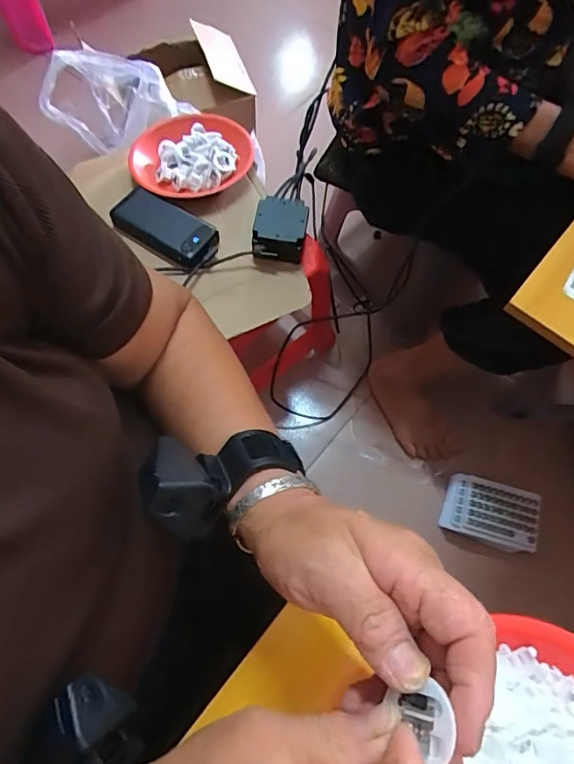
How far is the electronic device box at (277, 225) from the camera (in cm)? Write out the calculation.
Endpoints: (292, 198), (280, 262)
True size ≈ 9.3 cm
Size in pixels = sqrt((292 - 280)^2 + (262 - 198)^2) = 65 px
Focal length ≈ 490 px
Distance from the camera = focal length * true size / size in pixels = 490 * 9.3 / 65 = 70.1 cm
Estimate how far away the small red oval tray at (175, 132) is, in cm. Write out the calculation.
Endpoints: (127, 156), (254, 156)
True size ≈ 20.2 cm
Size in pixels = 254 - 127 = 127 px
Distance from the camera = focal length * true size / size in pixels = 490 * 20.2 / 127 = 77.9 cm
